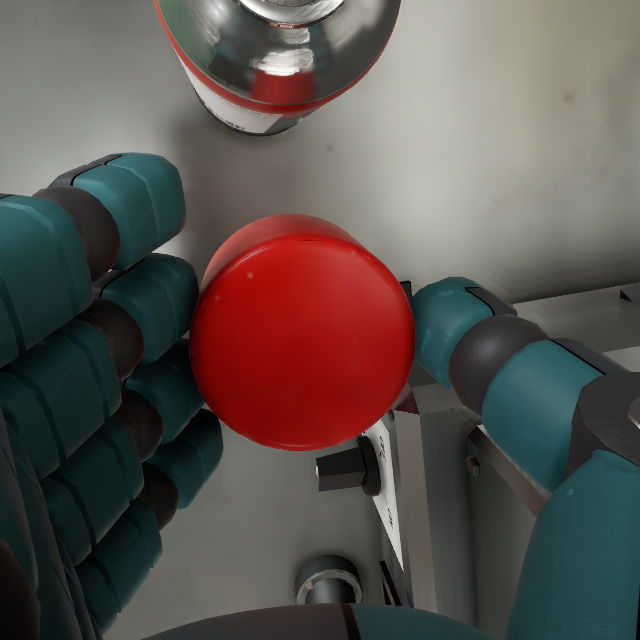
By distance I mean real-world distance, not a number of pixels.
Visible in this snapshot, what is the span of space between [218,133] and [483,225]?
0.497ft

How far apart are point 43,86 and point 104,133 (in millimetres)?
33

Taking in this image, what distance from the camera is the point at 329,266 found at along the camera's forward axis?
5.90 inches

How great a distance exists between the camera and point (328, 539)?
35.7cm

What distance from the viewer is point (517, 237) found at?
32.2 centimetres

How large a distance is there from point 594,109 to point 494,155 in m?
0.060

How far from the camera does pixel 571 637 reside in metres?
0.077

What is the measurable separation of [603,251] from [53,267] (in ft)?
1.026

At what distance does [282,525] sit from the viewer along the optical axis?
350 mm

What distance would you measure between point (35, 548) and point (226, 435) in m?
0.253

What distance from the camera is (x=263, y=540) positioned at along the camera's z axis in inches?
13.81

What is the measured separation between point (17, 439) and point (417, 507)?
17.2cm

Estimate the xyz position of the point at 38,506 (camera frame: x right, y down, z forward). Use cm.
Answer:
(-4.5, 3.0, 9.1)

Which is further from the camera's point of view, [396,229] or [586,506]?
[396,229]

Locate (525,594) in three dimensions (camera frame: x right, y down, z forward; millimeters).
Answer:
(33, 44, 90)

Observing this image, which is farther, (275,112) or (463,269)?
(463,269)

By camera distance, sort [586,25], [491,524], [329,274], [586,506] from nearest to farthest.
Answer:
[586,506]
[329,274]
[491,524]
[586,25]

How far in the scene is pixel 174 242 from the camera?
0.296 meters

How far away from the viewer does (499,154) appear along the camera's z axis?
0.308 meters

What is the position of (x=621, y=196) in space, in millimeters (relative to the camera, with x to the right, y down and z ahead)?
(172, -71, 325)

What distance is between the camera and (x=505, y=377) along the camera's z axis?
13.3 centimetres

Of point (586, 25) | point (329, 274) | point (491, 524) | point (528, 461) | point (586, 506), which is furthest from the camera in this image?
point (586, 25)

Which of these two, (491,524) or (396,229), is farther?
(396,229)
